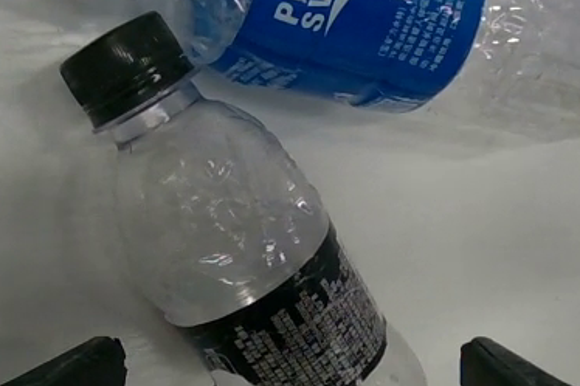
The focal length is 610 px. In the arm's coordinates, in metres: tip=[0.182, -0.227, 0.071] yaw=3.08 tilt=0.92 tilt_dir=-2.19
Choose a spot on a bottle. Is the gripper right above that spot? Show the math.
Bottle: pixel (234, 250)
Spot straight below the gripper: (270, 340)
Error right in the picture: about -0.009 m
Error up in the picture: about 0.025 m
Picture right, in the arm's axes = (cos(yaw), sin(yaw)) = (cos(3.08), sin(3.08)) = (-0.998, 0.062)
Picture up, in the arm's axes = (-sin(yaw), cos(yaw)) = (-0.062, -0.998)
Move = error right * picture right + error up * picture up = -0.009 * (-0.998, 0.062) + 0.025 * (-0.062, -0.998) = (0.007, -0.026) m
New position = tip + move = (0.182, -0.227) + (0.007, -0.026) = (0.189, -0.253) m
Length of the move = sqrt(0.007^2 + (-0.026)^2) = 0.027 m
Lined up (within 0.02 m)? 0.027 >= 0.02, so no
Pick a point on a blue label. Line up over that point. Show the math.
Blue label: pixel (365, 11)
Spot straight below the gripper: (270, 340)
Error right in the picture: about 0.025 m
Error up in the picture: about 0.084 m
Picture right, in the arm's axes = (cos(yaw), sin(yaw)) = (cos(3.08), sin(3.08)) = (-0.998, 0.062)
Picture up, in the arm's axes = (-sin(yaw), cos(yaw)) = (-0.062, -0.998)
Move = error right * picture right + error up * picture up = 0.025 * (-0.998, 0.062) + 0.084 * (-0.062, -0.998) = (-0.030, -0.082) m
New position = tip + move = (0.182, -0.227) + (-0.030, -0.082) = (0.152, -0.309) m
Length of the move = sqrt((-0.030)^2 + (-0.082)^2) = 0.087 m
Lined up before moving (within 0.02 m)? 0.087 >= 0.02, so no
